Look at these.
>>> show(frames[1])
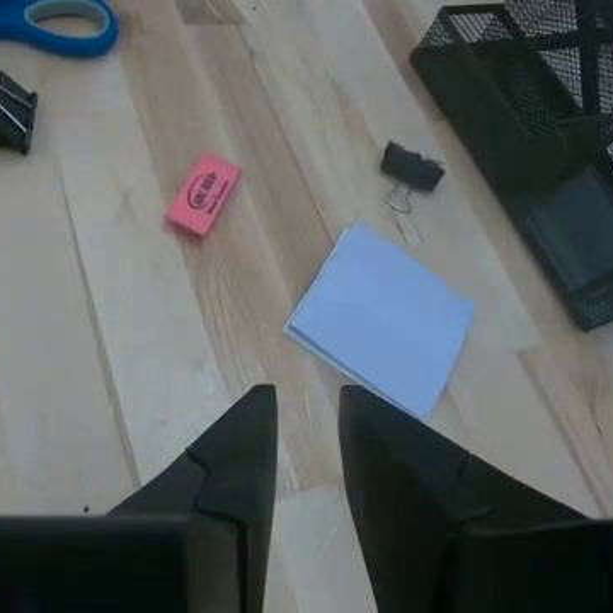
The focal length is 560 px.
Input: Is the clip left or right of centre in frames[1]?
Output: Left.
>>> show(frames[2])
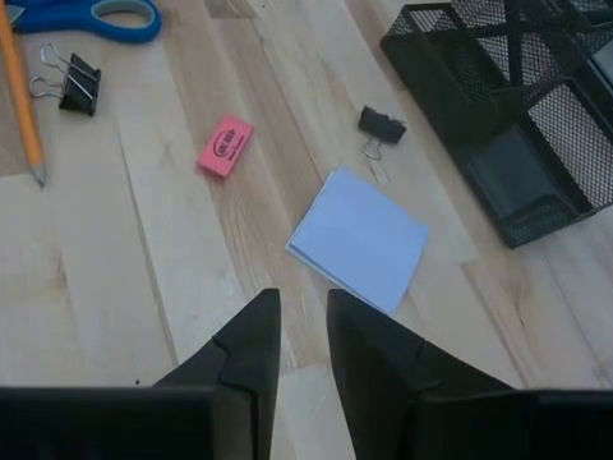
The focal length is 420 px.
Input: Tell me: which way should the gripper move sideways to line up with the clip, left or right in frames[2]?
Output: Left.
